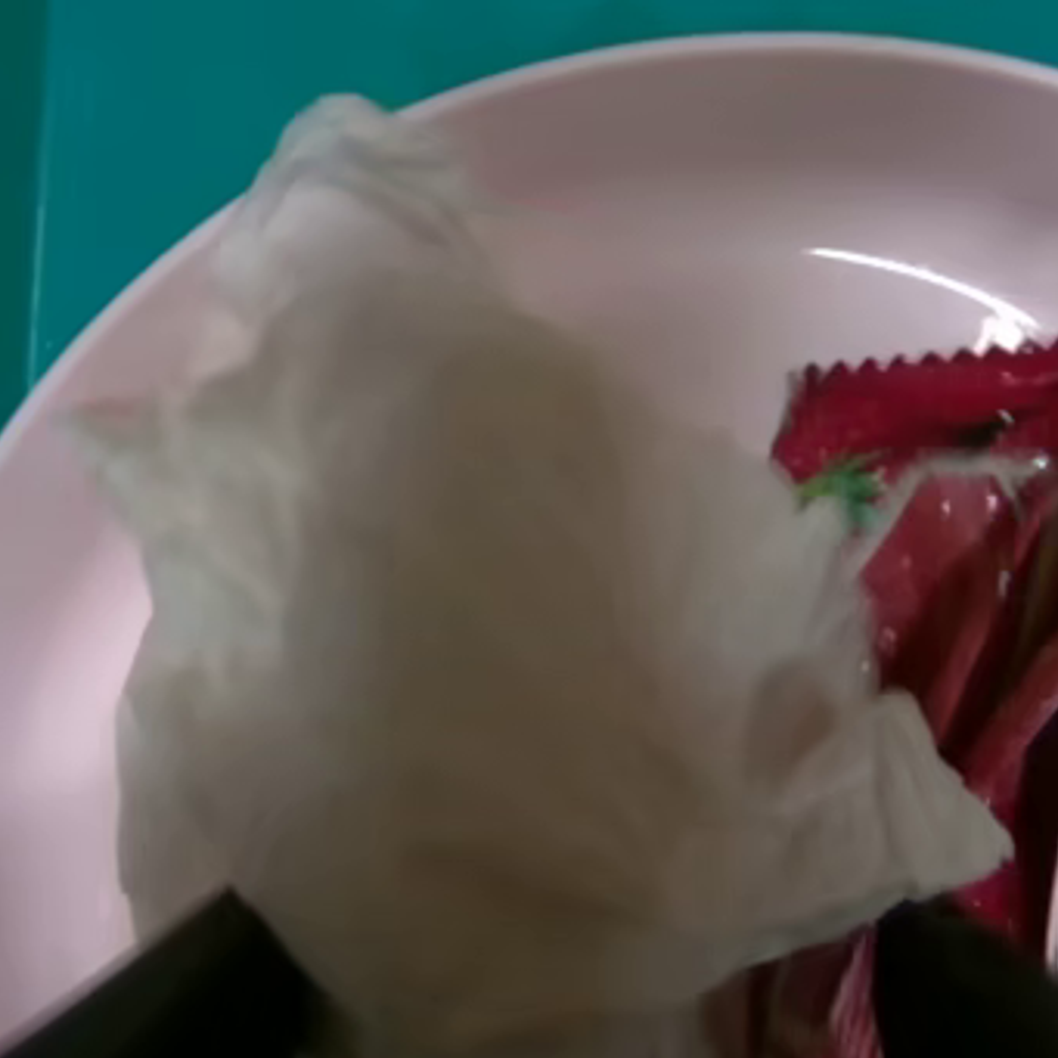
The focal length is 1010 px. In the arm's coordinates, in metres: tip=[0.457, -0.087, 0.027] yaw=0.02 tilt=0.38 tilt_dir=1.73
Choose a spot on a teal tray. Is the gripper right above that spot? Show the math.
Teal tray: at (44, 128)
Going straight down, the gripper lands at: (585, 919)
Error right in the picture ~ -0.068 m
Error up in the picture ~ 0.083 m
Picture right, in the arm's axes = (cos(yaw), sin(yaw)) = (cos(0.02), sin(0.02)) = (1.000, 0.020)
Picture up, in the arm's axes = (-sin(yaw), cos(yaw)) = (-0.020, 1.000)
Move = error right * picture right + error up * picture up = -0.068 * (1.000, 0.020) + 0.083 * (-0.020, 1.000) = (-0.070, 0.082) m
Target = tip + move = (0.457, -0.087) + (-0.070, 0.082) = (0.387, -0.005) m
Length of the move = sqrt((-0.070)**2 + 0.082**2) = 0.108 m
Lined up (within 0.02 m)? 0.108 >= 0.02, so no
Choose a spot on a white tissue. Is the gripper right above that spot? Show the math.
White tissue: at (513, 733)
Going straight down, the gripper lands at: (585, 919)
Error right in the picture ~ -0.006 m
Error up in the picture ~ 0.021 m
Picture right, in the arm's axes = (cos(yaw), sin(yaw)) = (cos(0.02), sin(0.02)) = (1.000, 0.020)
Picture up, in the arm's axes = (-sin(yaw), cos(yaw)) = (-0.020, 1.000)
Move = error right * picture right + error up * picture up = -0.006 * (1.000, 0.020) + 0.021 * (-0.020, 1.000) = (-0.006, 0.021) m
Target = tip + move = (0.457, -0.087) + (-0.006, 0.021) = (0.451, -0.066) m
Length of the move = sqrt((-0.006)**2 + 0.021**2) = 0.022 m
Lined up (within 0.02 m)? 0.022 >= 0.02, so no
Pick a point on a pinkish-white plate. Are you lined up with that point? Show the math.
Pinkish-white plate: at (802, 200)
Going straight down, the gripper lands at: (585, 919)
Error right in the picture ~ 0.020 m
Error up in the picture ~ 0.071 m
Picture right, in the arm's axes = (cos(yaw), sin(yaw)) = (cos(0.02), sin(0.02)) = (1.000, 0.020)
Picture up, in the arm's axes = (-sin(yaw), cos(yaw)) = (-0.020, 1.000)
Move = error right * picture right + error up * picture up = 0.020 * (1.000, 0.020) + 0.071 * (-0.020, 1.000) = (0.019, 0.071) m
Target = tip + move = (0.457, -0.087) + (0.019, 0.071) = (0.476, -0.016) m
Length of the move = sqrt(0.019**2 + 0.071**2) = 0.073 m
Lined up (within 0.02 m)? 0.073 >= 0.02, so no
